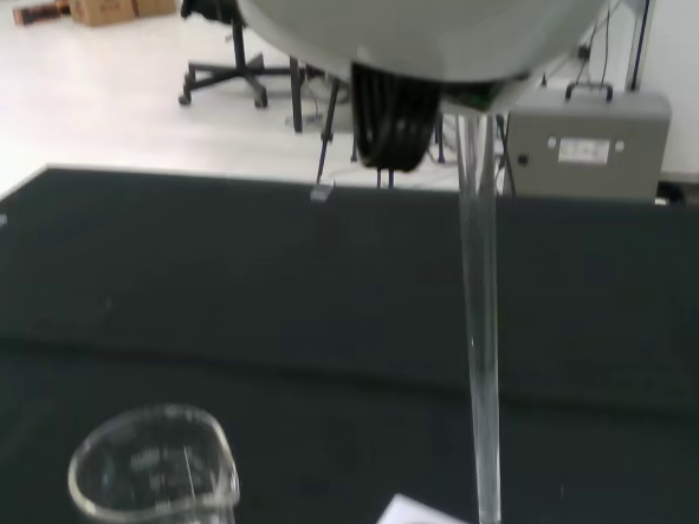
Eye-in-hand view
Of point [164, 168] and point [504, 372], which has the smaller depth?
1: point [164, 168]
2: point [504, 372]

2

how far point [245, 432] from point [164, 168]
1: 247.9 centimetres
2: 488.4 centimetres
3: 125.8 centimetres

1

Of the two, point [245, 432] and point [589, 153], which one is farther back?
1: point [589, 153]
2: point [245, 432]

1

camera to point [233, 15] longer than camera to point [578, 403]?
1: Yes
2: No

1

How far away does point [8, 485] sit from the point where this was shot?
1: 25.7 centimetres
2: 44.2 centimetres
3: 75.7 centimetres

2

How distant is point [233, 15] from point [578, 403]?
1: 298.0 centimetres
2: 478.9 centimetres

1

